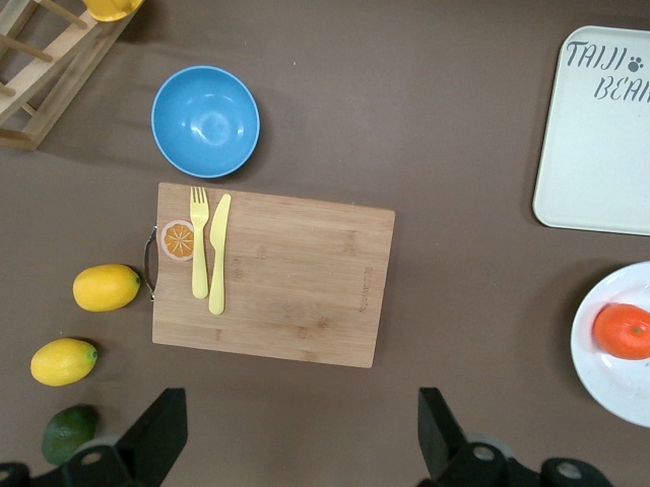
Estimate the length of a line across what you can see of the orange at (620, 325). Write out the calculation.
Physical size: about 7.6 cm
Edges: (620, 303), (620, 357)
Size in the image = 357 - 303 = 54 px
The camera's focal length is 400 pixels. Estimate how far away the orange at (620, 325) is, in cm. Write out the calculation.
Depth = focal length * physical size / size in the image = 400 * 7.6 / 54 = 56.3 cm
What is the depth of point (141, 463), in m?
0.12
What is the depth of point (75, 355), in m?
0.55
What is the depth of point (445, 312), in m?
0.59
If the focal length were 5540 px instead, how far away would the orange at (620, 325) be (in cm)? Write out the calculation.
Depth = focal length * physical size / size in the image = 5540 * 7.6 / 54 = 779.7 cm
